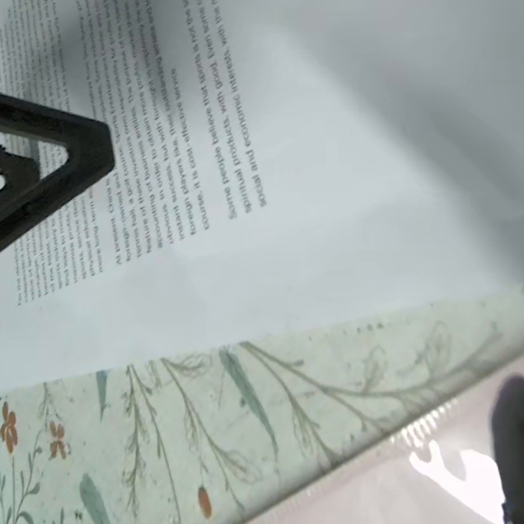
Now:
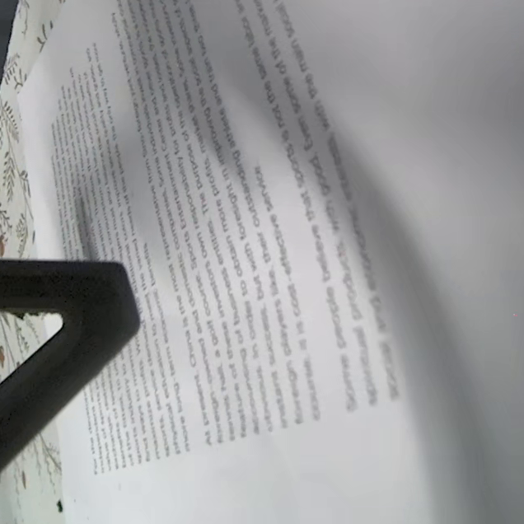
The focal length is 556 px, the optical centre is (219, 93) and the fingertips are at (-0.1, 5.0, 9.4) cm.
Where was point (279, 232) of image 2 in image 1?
[183, 114]
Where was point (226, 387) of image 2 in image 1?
[136, 223]
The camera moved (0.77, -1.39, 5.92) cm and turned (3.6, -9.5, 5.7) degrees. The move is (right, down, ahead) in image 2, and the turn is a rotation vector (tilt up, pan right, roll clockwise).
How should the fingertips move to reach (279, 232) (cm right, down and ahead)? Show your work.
Same point in image 1: (183, 114)
Lens distortion: small
With the camera's turn undone = (183, 114) rotated by (-3.6, 9.5, -5.7) degrees = (279, 148)
Parallax in y = 148 - 232 = -84 px
Pixels from centre = 148 - 93 = 55 px
Depth = (focal length · move down - pixels from centre · move ahead) / parallax = (556 · (-1.39) - 55 · 5.92) / (-84) = (-772.84 - 325.6) / (-84) = -1098.44 / (-84) = 13.1 cm
Right of the camera ≈ 1.4 cm
Down from the camera ≈ 3.1 cm
Offset = (right, down, depth) - fingertips = (1.4, 3.1, 13.1) - (-0.1, 5.0, 9.4) = (1.5, -1.9, 3.7) cm
Is that point where the fingertips would close? no
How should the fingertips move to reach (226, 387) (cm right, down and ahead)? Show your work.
Same point in image 1: (136, 223)
Lens distortion: small
With the camera's turn undone = (136, 223) rotated by (-3.6, 9.5, -5.7) degrees = (243, 262)
Parallax in y = 262 - 387 = -125 px
Pixels from centre = 262 - 93 = 169 px
Depth = (focal length · move down - pixels from centre · move ahead) / parallax = (556 · (-1.39) - 169 · 5.92) / (-125) = (-772.84 - 1000.48) / (-125) = -1773.32 / (-125) = 14.2 cm
Right of the camera ≈ 0.2 cm
Down from the camera ≈ 7.1 cm
Offset = (right, down, depth) - fingertips = (0.2, 7.1, 14.2) - (-0.1, 5.0, 9.4) = (0.3, 2.1, 4.8) cm
Is that point where the fingertips would close? no
